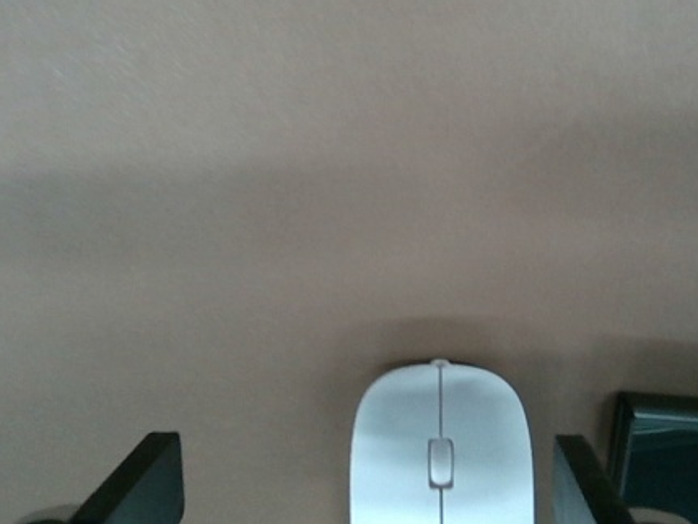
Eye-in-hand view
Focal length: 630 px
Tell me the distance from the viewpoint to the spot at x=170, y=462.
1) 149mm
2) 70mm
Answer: 1
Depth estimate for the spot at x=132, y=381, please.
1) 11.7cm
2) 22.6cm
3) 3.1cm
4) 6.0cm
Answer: 2
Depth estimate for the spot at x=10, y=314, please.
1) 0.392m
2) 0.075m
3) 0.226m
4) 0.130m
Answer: 3
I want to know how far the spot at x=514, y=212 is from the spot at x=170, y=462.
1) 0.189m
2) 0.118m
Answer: 2
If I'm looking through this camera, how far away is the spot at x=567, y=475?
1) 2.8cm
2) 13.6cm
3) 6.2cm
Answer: 2
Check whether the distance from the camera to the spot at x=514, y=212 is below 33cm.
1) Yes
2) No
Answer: 1
